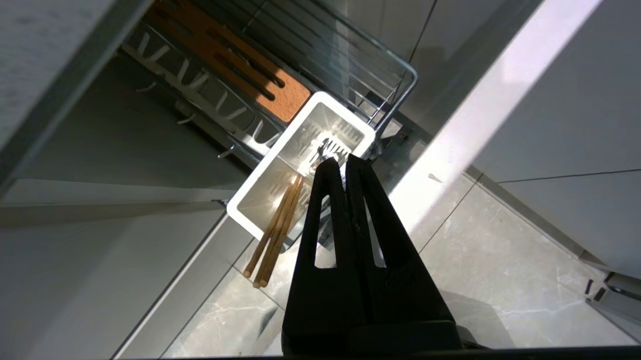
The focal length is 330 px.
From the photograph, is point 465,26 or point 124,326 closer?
point 465,26

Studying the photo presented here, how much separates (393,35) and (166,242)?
1.363 feet

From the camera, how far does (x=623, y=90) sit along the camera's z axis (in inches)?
11.52

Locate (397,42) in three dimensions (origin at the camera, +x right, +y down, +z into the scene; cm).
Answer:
(11.4, -20.5, 46.5)

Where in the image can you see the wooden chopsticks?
(278,225)

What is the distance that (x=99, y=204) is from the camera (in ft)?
0.906

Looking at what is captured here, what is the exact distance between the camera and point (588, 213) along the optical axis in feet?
1.812

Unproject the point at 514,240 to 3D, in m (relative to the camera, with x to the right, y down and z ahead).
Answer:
(0.516, 0.146, 0.848)

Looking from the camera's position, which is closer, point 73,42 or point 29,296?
point 73,42

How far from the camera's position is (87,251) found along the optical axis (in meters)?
0.284

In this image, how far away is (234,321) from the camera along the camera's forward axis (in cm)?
96.3

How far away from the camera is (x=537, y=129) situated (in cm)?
43.3

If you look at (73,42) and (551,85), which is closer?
(73,42)

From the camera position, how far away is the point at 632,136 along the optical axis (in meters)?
0.335

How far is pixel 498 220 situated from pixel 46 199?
91.7cm

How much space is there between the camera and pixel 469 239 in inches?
33.83

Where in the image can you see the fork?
(325,148)

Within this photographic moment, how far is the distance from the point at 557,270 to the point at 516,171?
0.425 metres

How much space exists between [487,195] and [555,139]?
17.70 inches

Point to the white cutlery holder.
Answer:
[275,152]
